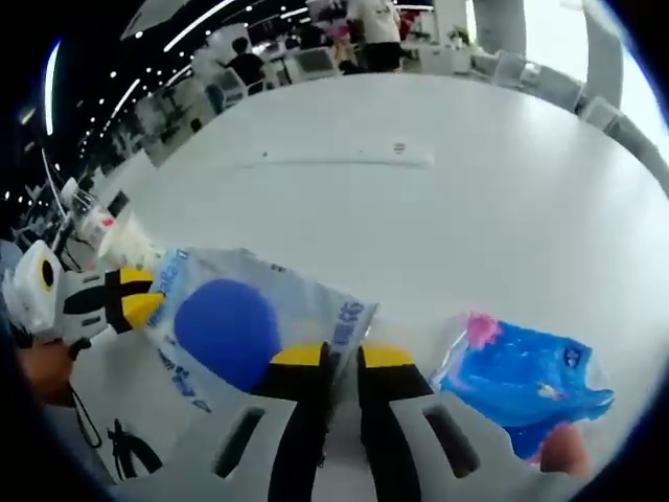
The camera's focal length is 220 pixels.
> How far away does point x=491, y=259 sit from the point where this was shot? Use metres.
Along the camera's viewing axis, point x=491, y=259 is 0.146m out.
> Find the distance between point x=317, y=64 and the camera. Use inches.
In this image, the depth of point x=317, y=64 is roughly 67.4in.
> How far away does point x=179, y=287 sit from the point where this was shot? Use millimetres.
Point x=179, y=287 lies at roughly 167mm from the camera.
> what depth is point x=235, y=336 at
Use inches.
The z-distance from the camera to point x=235, y=336 is 5.4in.
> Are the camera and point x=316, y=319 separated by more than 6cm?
yes
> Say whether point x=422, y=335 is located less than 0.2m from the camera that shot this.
yes
